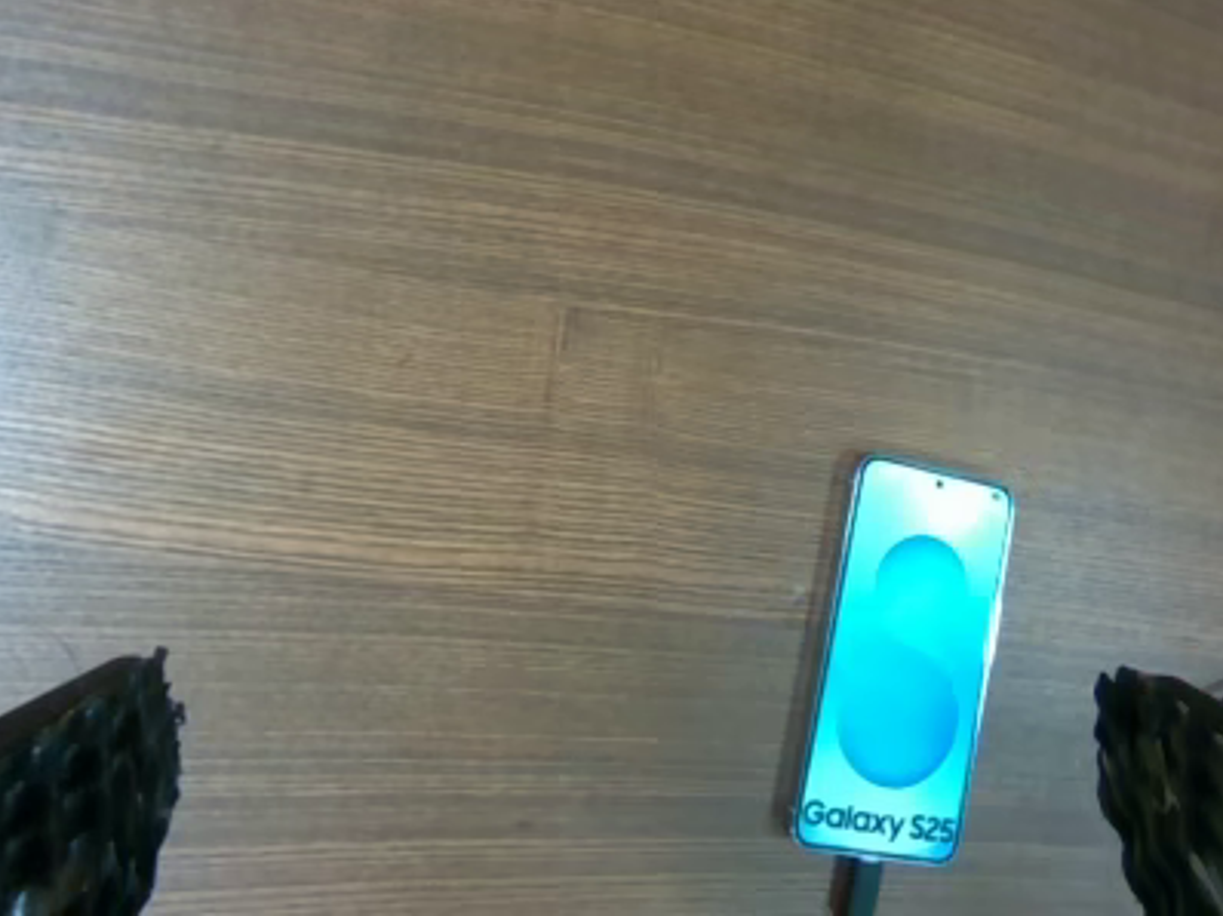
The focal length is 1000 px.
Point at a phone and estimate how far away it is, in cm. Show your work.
Position in the image: (926, 533)
Opposite edges: (872, 856), (940, 471)
Apparent span = sqrt((940 - 872)**2 + (856 - 471)**2) = 391 px
Physical span ~ 14.7 cm
Depth = focal length * physical span / apparent span = 1000 * 14.7 / 391 = 37.6 cm
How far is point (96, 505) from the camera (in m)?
0.310
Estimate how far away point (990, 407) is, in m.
0.413
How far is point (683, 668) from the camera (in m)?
0.363
